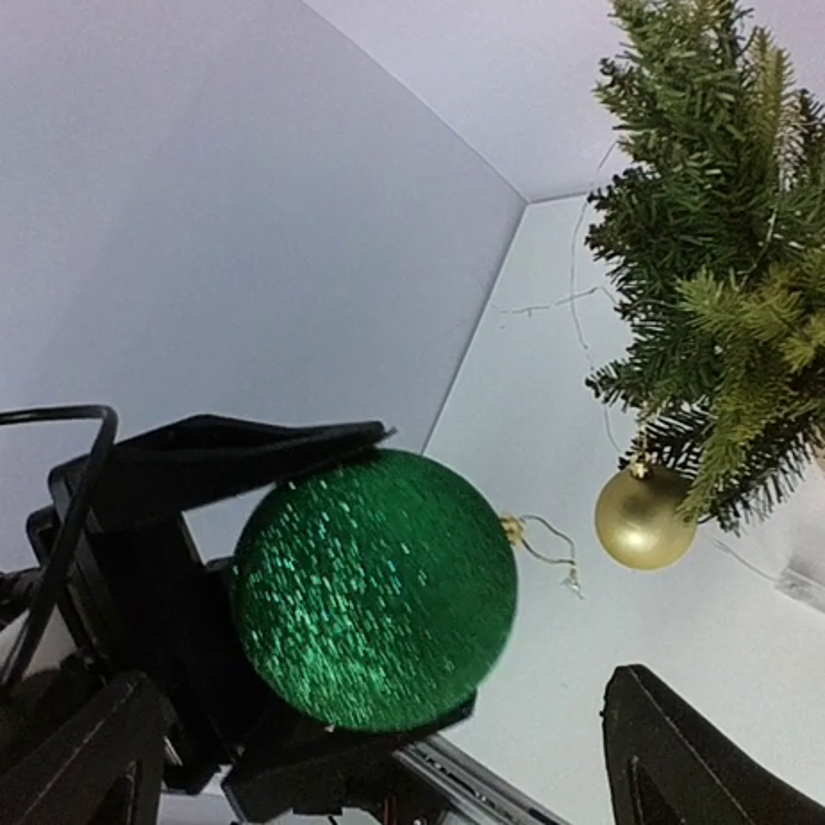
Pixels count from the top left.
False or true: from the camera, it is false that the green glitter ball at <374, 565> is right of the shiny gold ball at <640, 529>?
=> true
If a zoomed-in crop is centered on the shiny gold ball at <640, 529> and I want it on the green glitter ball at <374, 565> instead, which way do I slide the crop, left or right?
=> left
